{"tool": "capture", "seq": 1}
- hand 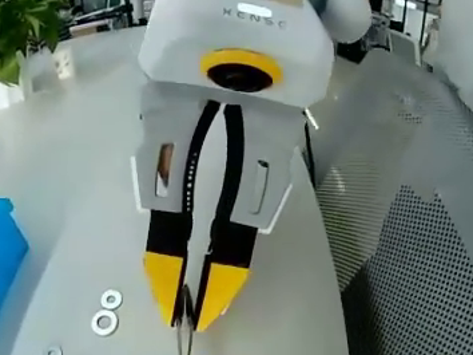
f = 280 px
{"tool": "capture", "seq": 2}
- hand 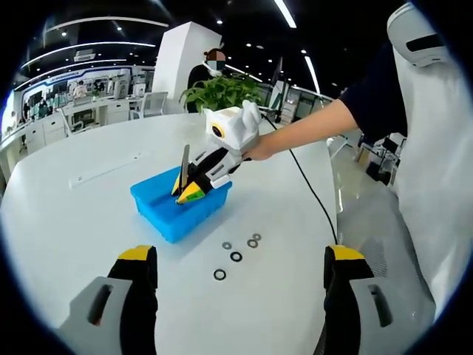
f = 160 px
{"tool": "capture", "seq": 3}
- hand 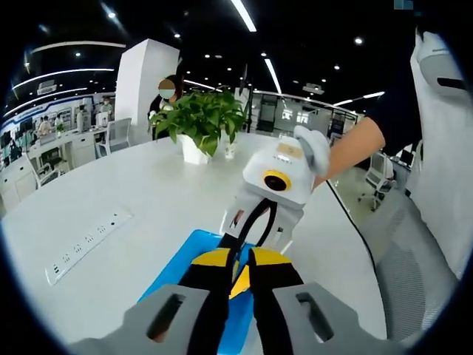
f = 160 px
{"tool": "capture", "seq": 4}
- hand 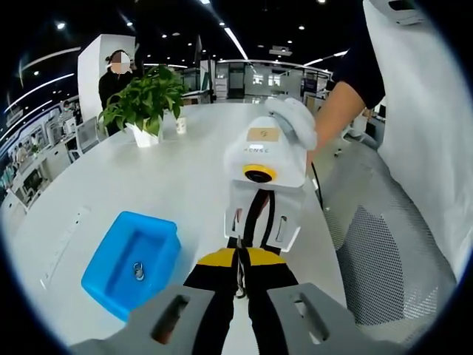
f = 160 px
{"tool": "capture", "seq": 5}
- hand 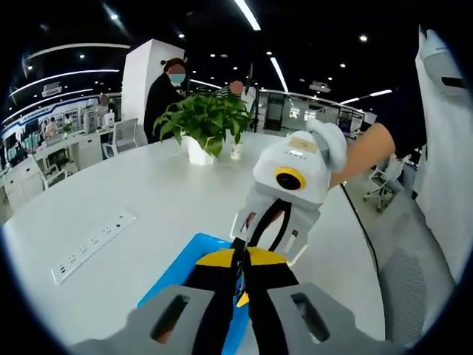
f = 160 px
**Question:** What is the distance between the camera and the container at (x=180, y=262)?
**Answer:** 193 mm from the camera.

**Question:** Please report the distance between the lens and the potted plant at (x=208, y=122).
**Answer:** 541 mm.

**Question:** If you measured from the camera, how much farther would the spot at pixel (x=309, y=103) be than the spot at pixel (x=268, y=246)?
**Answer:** The spot at pixel (x=309, y=103) is farther by 4769 mm.

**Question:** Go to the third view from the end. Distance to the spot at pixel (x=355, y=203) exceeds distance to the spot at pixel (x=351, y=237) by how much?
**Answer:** About 1843 mm.

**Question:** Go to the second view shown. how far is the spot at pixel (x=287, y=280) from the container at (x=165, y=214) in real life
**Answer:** They're about 239 mm apart.

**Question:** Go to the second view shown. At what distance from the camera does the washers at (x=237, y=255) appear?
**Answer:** 228 mm.

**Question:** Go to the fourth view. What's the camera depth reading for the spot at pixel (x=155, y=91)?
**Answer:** Around 440 mm.

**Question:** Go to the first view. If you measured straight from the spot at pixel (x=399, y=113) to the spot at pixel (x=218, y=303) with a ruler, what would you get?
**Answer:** Looks like 244 mm.

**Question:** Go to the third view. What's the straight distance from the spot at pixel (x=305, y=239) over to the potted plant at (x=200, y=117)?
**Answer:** ~508 mm

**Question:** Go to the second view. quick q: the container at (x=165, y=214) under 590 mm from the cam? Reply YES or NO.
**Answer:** YES

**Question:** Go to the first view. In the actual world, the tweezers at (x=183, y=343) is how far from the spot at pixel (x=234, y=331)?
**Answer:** Estimated: 34 mm.

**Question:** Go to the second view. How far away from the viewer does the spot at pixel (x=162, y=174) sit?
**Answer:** It's about 287 mm away.

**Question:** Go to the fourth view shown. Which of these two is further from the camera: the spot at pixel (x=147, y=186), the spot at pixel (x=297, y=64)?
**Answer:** The spot at pixel (x=297, y=64) is further away.

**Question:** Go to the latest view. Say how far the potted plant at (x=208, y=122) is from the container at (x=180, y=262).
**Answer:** It's about 479 mm.

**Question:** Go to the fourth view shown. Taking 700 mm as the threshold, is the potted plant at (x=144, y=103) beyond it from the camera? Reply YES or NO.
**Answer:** NO

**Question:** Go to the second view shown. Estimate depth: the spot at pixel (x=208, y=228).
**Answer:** About 263 mm.

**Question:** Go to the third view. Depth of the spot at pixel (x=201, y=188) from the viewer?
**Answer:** It's about 470 mm away.

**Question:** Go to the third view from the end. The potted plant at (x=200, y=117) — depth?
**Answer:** Roughly 526 mm from the viewpoint.

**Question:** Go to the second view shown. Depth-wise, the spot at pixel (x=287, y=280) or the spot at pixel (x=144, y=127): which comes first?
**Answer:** The spot at pixel (x=287, y=280) is the nearer one.

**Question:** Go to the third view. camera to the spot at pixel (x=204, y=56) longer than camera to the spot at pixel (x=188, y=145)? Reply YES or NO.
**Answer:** YES

